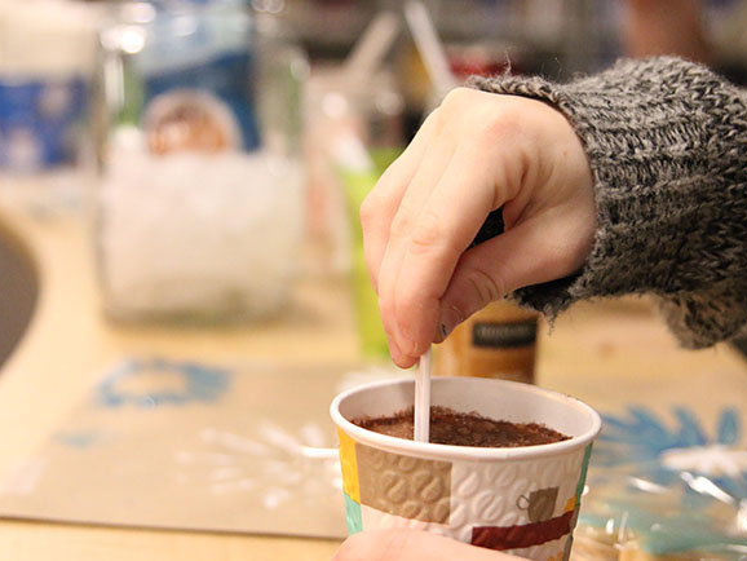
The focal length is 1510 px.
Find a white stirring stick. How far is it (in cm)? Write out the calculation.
Pixel: (423, 398)
Edge pixels: (421, 441), (428, 348)
Size in pixels = √((428 − 421)² + (441 − 348)²) = 93 px
Actual size ≈ 3.0 cm
Depth = focal length × actual size ÷ size in pixels = 1510 × 3.0 ÷ 93 = 48.7 cm
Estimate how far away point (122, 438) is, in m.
0.655
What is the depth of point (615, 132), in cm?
50.9
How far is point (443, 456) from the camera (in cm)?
45.3
